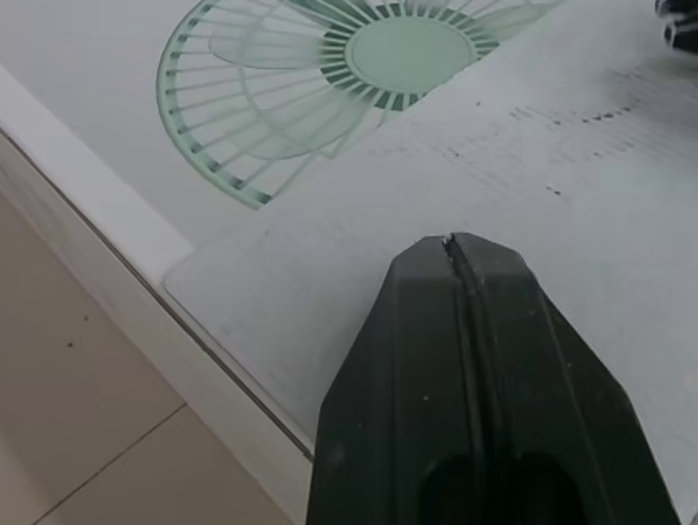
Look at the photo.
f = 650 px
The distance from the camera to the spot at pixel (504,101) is 13.1 cm.
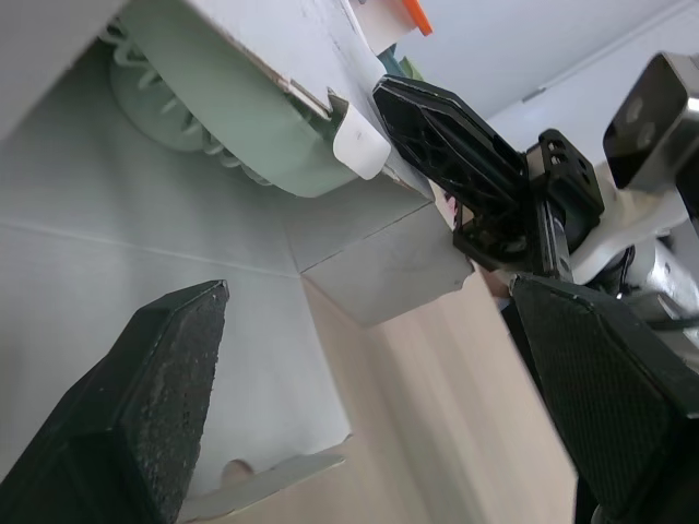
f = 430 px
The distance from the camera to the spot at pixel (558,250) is 16.2 cm.
